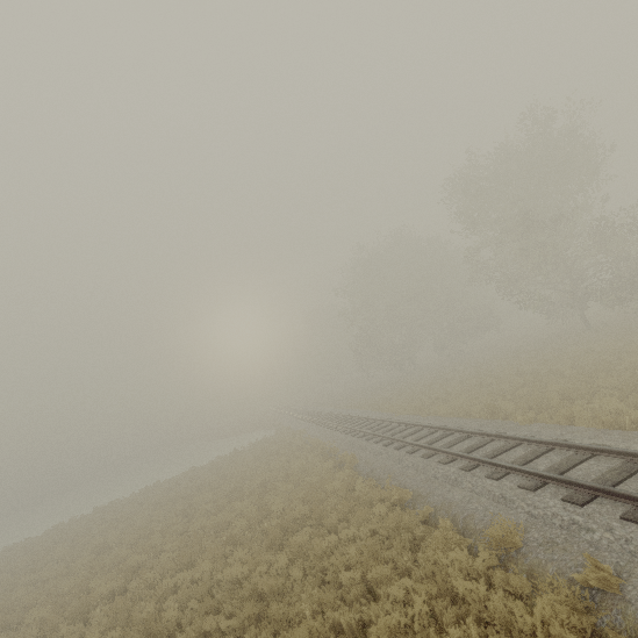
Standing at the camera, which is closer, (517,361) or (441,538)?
(441,538)

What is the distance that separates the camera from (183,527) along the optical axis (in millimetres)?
16966

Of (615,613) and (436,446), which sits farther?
(436,446)

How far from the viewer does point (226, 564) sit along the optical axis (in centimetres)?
1132

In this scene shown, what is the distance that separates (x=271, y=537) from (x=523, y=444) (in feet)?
26.8

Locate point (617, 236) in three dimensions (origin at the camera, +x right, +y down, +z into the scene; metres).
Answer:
(20.03, -5.52, 24.19)

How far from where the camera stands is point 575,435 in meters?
10.6

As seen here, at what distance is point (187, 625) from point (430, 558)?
20.3 feet

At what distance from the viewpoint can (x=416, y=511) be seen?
10.4 metres

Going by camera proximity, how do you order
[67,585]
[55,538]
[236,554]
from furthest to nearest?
1. [55,538]
2. [67,585]
3. [236,554]

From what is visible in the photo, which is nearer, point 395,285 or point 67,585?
point 67,585

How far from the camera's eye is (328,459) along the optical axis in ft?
62.7

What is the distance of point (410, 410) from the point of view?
23.7 m

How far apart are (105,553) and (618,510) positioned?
20.8 meters

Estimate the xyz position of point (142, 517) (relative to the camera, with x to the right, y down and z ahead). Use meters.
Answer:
(-10.05, 11.35, 21.88)

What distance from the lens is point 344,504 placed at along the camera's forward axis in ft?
38.3

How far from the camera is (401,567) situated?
8.22 meters

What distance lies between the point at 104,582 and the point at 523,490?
14.4 metres

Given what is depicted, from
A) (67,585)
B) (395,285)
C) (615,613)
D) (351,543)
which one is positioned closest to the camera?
(615,613)
